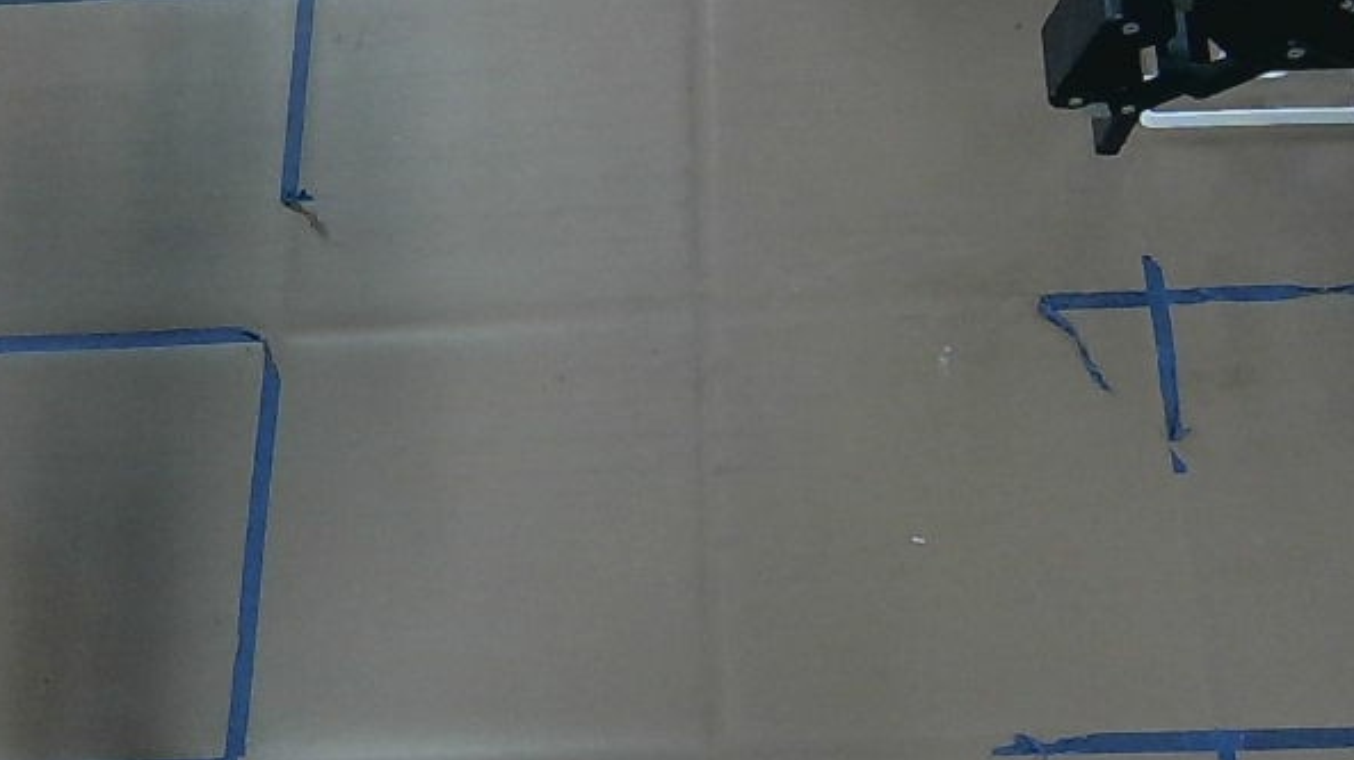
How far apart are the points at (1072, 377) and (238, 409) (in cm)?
45.4
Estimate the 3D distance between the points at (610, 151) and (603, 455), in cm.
18.9
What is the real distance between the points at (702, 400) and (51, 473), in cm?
35.6
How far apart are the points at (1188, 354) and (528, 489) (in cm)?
36.3
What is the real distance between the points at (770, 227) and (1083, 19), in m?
0.44
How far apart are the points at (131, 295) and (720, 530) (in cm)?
36.5
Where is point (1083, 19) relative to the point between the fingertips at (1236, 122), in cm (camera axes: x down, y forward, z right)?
-2.0, -7.5, -7.2
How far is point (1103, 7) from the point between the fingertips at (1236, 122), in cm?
11.7
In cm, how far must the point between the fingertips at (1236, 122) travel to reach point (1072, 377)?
32.7
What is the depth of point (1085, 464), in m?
0.84
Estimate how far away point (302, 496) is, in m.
0.85
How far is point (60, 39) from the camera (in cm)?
98.7
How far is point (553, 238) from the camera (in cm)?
90.8
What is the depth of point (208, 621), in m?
0.83
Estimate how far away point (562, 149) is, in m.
0.94
